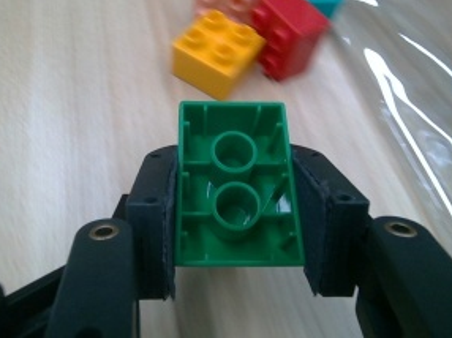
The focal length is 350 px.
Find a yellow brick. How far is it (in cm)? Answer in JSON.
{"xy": [218, 46], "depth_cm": 15.1}
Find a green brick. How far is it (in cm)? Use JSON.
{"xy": [237, 215], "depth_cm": 9.4}
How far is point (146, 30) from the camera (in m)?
0.183
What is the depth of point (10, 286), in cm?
11.6
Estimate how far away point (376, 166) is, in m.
0.152
